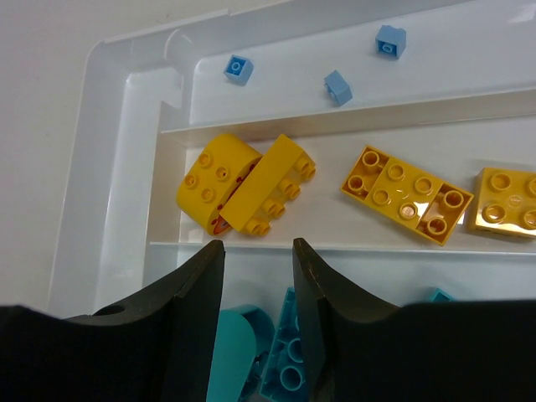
Query: Now determine: the white tray at <449, 108> or the light blue brick at <337, 87>, which is farther from the camera?
Result: light blue brick
Query: gripper aperture needed for the blue square lego at <389, 38>? Use centimeters.
Result: 1.9
Query: Give me the direct distance from the white tray at <449, 108> to the light blue brick at <337, 87>. Use centimeters.
Result: 6.7
Query: How far away from the viewer does the blue square lego at <389, 38> sit? Use centimeters.
Result: 20.4
